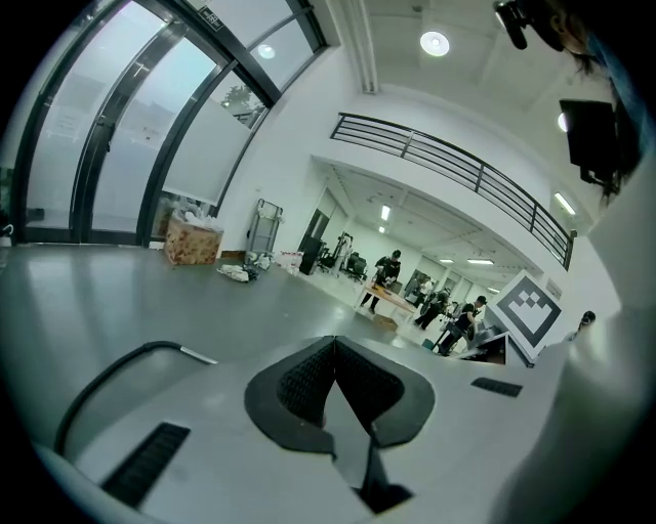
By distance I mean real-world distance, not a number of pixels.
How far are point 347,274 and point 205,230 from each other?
5492 mm

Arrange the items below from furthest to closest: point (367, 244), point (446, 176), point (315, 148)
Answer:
point (367, 244) → point (315, 148) → point (446, 176)

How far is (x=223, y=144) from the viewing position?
1554 mm

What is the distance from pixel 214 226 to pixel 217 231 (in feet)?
0.26

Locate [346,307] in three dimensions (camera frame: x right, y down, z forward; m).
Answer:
(0.251, 0.825, 2.769)

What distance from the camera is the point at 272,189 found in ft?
8.09

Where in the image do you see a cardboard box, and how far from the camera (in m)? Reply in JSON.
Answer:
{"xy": [193, 245], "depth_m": 1.438}

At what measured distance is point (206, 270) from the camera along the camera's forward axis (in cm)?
160.1

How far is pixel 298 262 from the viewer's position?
14.192 ft

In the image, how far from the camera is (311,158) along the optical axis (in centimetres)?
291.8

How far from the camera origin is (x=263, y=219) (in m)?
2.50

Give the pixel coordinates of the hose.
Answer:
[97,384]

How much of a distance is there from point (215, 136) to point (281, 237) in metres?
2.31

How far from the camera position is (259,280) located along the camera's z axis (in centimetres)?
213.1

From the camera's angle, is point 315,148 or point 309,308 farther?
point 315,148

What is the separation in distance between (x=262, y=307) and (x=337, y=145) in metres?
3.14

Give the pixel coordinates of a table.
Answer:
(393, 297)

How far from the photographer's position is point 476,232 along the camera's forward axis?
2938mm

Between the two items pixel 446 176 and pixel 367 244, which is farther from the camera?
pixel 367 244

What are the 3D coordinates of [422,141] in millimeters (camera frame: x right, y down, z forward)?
(1820, -2469, 2425)
